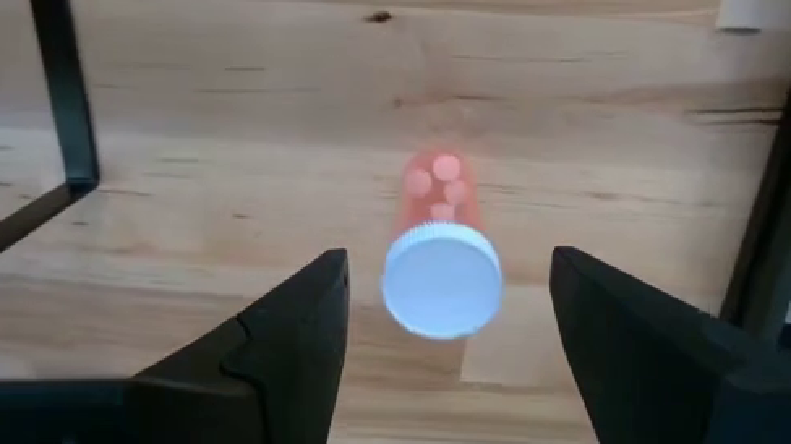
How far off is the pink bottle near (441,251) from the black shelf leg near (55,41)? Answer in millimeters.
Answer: around 138 mm
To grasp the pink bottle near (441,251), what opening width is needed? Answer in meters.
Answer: around 0.022 m
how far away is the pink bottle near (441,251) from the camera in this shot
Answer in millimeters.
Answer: around 112 mm
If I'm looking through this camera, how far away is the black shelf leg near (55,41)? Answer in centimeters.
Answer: around 16.0 cm
